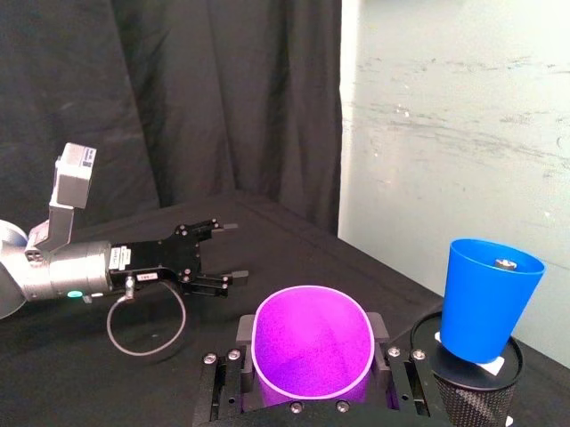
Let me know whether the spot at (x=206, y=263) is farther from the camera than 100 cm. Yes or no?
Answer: no
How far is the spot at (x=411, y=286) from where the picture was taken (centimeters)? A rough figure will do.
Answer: 52 cm
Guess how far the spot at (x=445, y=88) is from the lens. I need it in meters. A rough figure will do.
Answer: 0.71 m
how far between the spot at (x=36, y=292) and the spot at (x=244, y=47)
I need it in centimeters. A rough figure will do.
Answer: 65 cm
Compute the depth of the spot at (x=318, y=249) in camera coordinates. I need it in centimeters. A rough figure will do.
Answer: 63 cm
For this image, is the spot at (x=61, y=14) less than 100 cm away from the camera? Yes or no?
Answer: yes
